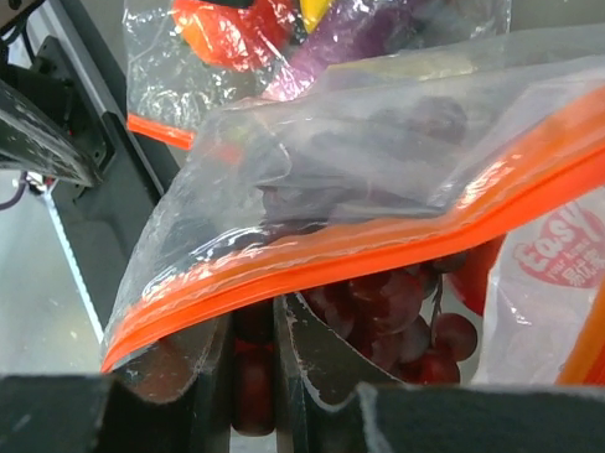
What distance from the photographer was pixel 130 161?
41.6 centimetres

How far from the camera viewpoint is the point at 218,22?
0.918ft

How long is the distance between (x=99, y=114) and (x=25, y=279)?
0.21m

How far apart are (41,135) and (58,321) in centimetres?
40.5

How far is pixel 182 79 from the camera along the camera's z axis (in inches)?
13.13

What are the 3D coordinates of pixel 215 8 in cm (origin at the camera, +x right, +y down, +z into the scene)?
(-5.1, -12.7, 27.6)

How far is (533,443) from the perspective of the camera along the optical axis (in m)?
0.03

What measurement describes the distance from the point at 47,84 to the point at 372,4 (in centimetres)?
33.7

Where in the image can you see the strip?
(367, 237)

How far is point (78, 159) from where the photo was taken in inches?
5.22

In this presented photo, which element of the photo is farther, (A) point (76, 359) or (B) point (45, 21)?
(B) point (45, 21)

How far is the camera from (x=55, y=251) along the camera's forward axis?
0.48 m

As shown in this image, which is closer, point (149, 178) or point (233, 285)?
point (233, 285)

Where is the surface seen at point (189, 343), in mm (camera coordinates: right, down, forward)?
(-21, 22, 90)

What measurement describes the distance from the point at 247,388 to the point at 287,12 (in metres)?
0.23

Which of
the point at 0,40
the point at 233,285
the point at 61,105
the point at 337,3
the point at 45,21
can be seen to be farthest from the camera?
the point at 45,21

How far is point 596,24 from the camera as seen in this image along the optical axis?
0.752ft

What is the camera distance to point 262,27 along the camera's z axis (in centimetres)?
28.1
